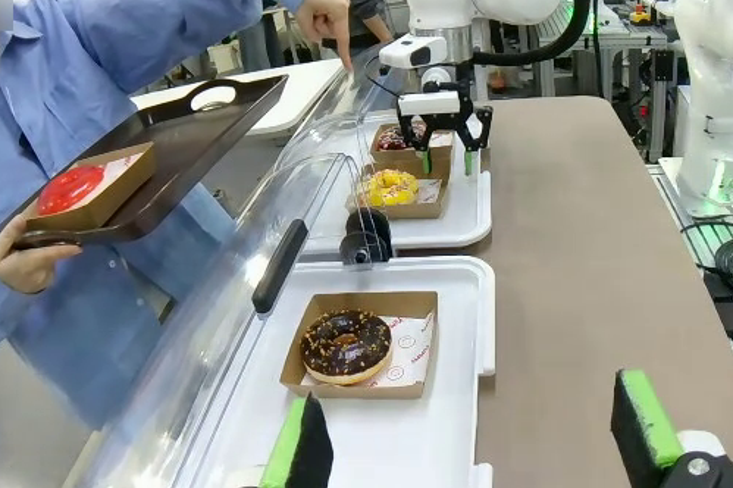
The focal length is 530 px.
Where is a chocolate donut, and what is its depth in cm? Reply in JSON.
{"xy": [348, 343], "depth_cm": 52.3}
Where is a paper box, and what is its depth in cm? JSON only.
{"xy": [413, 306], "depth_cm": 57.1}
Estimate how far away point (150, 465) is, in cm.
26.6
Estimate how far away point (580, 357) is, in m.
0.506
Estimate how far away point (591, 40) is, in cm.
212.4
